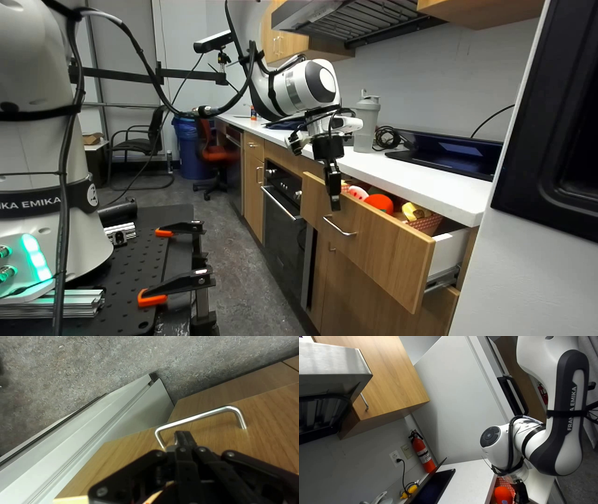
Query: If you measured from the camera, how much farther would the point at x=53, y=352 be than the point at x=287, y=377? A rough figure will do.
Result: 620mm
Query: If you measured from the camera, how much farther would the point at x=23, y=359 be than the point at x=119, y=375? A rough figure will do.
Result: 197mm
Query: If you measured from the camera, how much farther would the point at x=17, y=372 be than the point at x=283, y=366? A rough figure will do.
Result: 730mm
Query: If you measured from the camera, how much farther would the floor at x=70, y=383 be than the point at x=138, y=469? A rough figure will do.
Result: 1143mm
